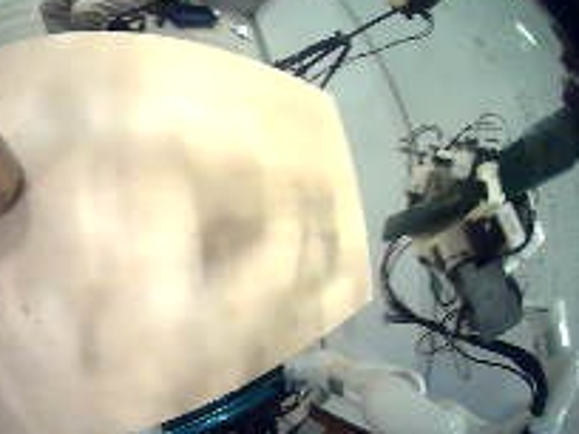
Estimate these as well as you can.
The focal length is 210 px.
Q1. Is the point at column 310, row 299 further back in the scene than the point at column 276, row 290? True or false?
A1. true

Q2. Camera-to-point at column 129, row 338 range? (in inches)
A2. 8.6 inches

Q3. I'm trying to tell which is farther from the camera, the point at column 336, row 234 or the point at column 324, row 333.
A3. the point at column 336, row 234

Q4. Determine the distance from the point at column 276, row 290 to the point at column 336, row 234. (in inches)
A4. 12.4 inches

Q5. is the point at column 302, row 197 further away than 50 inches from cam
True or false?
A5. false

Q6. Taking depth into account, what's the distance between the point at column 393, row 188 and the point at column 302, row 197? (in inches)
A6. 30.7 inches

